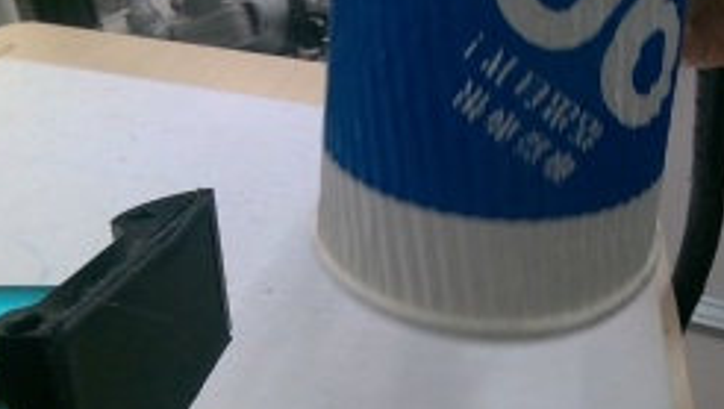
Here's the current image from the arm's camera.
If I'm looking through this camera, how far away is pixel column 422, row 189, in mm? Digits only.
Answer:
106
What's the depth of pixel column 375, row 322 in this frame, in mm? Digits only.
Answer:
308
Report the depth value at pixel column 657, row 139. [mm] Digits only.
Answer:
108
Compared with pixel column 292, row 198, is pixel column 407, row 333 closer to the camera? Yes or no?
Answer:
yes
